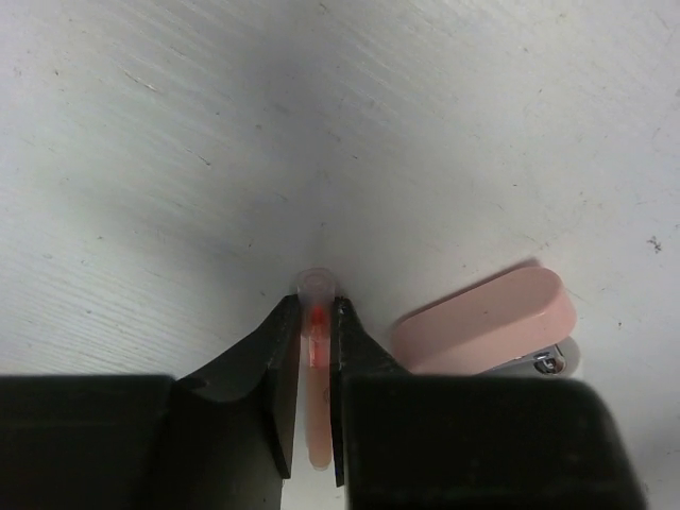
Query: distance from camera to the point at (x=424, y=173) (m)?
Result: 0.12 meters
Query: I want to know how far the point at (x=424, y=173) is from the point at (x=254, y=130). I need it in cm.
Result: 5 centimeters
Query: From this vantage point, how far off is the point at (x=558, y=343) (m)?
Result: 0.14 meters
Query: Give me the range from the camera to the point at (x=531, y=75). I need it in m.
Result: 0.10 meters
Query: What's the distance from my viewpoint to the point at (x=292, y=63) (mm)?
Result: 101 millimeters
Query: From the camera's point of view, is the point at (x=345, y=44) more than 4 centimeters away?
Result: yes
